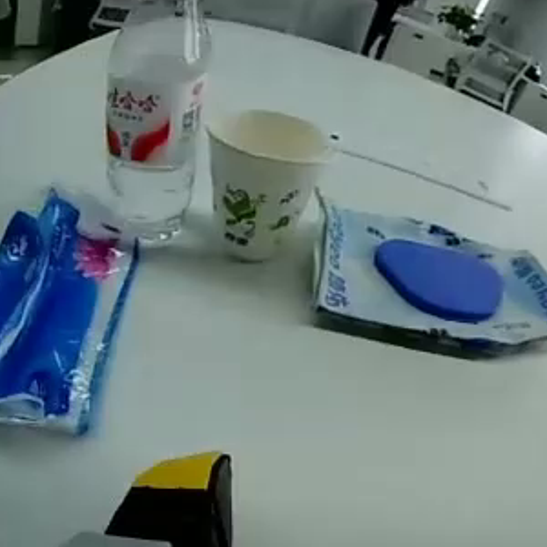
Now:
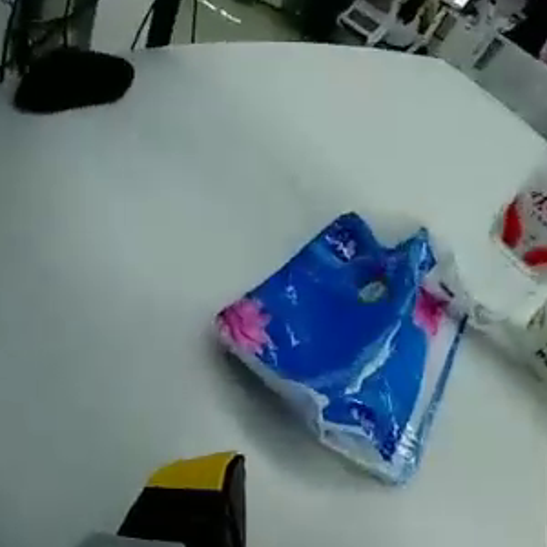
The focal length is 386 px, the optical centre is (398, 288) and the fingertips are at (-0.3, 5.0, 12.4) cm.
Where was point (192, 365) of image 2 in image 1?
out of view
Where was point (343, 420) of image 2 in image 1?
[10, 393]
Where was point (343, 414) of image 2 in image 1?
[12, 387]
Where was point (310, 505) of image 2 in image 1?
[30, 482]
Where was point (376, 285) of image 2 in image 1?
[33, 261]
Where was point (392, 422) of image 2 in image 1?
[62, 374]
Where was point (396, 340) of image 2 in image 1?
[42, 299]
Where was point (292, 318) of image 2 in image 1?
out of view
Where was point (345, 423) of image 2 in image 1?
[10, 395]
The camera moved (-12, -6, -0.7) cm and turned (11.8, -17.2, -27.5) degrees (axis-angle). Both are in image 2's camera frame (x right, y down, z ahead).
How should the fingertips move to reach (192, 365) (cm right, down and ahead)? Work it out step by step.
Match in image 1: out of view, so can't triangulate
Depth by eye ≈ 14.8 cm
Right of the camera ≈ -8.9 cm
Down from the camera ≈ 3.4 cm
Offset = (right, down, depth) - fingertips = (-8.9, 3.4, 14.8) - (-0.3, 5.0, 12.4) = (-8.6, -1.6, 2.4) cm
If I closed now, would that point be between the fingertips? no
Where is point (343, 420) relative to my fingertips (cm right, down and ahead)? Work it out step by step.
Match in image 1: (10, 393)
Lens distortion: too large to triangulate
Depth by eye ≈ 15.2 cm
Right of the camera ≈ -2.2 cm
Down from the camera ≈ 5.5 cm
Offset = (right, down, depth) - fingertips = (-2.2, 5.5, 15.2) - (-0.3, 5.0, 12.4) = (-1.9, 0.5, 2.8) cm
If I closed now, would that point be between the fingertips? no
